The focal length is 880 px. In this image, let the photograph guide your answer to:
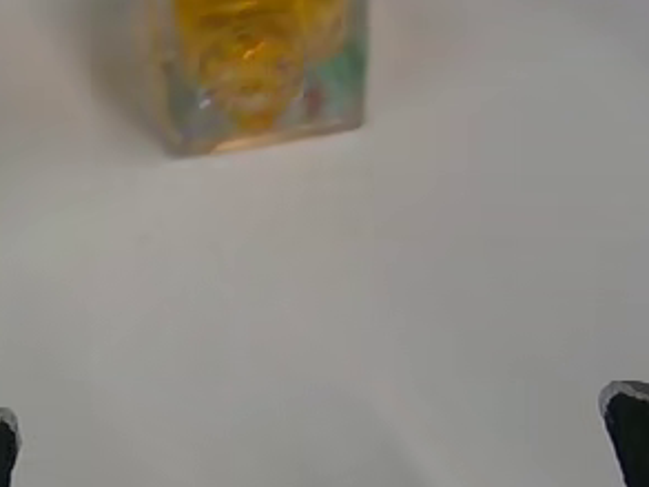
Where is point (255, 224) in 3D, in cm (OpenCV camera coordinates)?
(-1.7, -0.4, 21.1)

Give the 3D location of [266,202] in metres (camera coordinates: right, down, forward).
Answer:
(-0.015, -0.010, 0.217)

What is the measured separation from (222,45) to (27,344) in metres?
0.09

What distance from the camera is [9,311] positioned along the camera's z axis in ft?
0.62

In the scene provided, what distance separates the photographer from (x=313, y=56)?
0.743ft

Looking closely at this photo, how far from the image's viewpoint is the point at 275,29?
0.720 feet

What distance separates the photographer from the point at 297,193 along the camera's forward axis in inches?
8.63

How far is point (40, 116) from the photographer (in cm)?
24.9

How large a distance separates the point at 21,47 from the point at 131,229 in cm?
10.3

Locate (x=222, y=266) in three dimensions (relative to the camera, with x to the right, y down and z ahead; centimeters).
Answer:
(-2.4, 0.5, 20.0)

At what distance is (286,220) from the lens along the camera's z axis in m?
0.21

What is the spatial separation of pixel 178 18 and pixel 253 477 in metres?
0.11

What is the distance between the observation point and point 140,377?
175 mm

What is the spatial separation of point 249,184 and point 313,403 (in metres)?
0.07

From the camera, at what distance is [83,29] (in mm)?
284

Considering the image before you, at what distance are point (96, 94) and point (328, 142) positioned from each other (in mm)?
74

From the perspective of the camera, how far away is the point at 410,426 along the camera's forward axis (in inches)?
6.49
